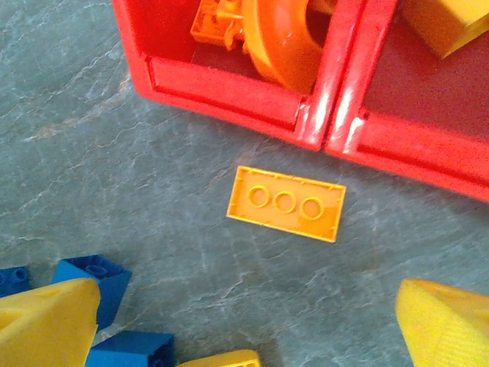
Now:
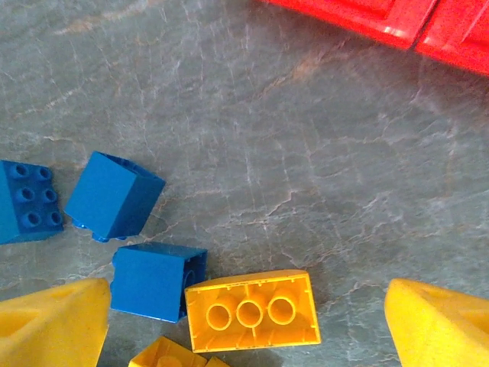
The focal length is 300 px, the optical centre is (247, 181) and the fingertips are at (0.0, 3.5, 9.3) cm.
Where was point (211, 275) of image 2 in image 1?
[179, 358]
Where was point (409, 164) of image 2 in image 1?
[340, 242]
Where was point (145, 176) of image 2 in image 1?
[111, 274]
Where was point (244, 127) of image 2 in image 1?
[196, 217]
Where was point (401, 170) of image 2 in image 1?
[334, 247]
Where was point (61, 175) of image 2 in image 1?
[37, 273]
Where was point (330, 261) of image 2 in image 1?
[283, 336]
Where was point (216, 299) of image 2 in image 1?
out of view
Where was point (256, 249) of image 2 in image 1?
[217, 330]
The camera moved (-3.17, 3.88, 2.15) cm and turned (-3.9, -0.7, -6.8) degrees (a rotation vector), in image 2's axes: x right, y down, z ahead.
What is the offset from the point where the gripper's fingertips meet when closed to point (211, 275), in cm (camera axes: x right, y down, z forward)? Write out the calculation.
In image 1: (179, 358)
Lens distortion: small
With the camera's turn undone = (179, 358) rotated by (3.9, 0.7, 6.8) degrees = (167, 322)
Shift in y = 322 - 275 = 47 px
Pixels from centre = 322 - 181 = 141 px
Depth = (focal length * move down - pixels from centre * move ahead) / shift = (300 * 3.88 - 141 * 2.15) / 47 = (1164 - 303.15) / 47 = 860.85 / 47 = 18.3 cm
Right of the camera = (x - centre x) * depth / focal length = (211 - 247) * 18.3 / 300 = -2.2 cm
Down from the camera = (y - centre y) * depth / focal length = (275 - 181) * 18.3 / 300 = 5.7 cm
Offset = (right, down, depth) - fingertips = (-2.2, 5.7, 18.3) - (0.0, 3.5, 9.3) = (-2.2, 2.2, 9.0) cm
Would closing now pinch that exact spot? no
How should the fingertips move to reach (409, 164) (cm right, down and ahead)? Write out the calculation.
In image 1: (340, 242)
Lens distortion: small
With the camera's turn undone = (340, 242) rotated by (3.9, 0.7, 6.8) degrees = (336, 232)
Shift in x = 336 - 409 = -73 px
Pixels from centre = 336 - 247 = 89 px
Depth = (focal length * move right - pixels from centre * move ahead) / shift = (300 * (-3.17) - 89 * 2.15) / (-73) = (-951 - 191.35) / (-73) = -1142.35 / (-73) = 15.6 cm
Right of the camera = (x - centre x) * depth / focal length = (409 - 247) * 15.6 / 300 = 8.4 cm
Down from the camera = (y - centre y) * depth / focal length = (164 - 181) * 15.6 / 300 = -0.9 cm
Offset = (right, down, depth) - fingertips = (8.4, -0.9, 15.6) - (0.0, 3.5, 9.3) = (8.4, -4.4, 6.3) cm
Would closing now pinch that exact spot? no
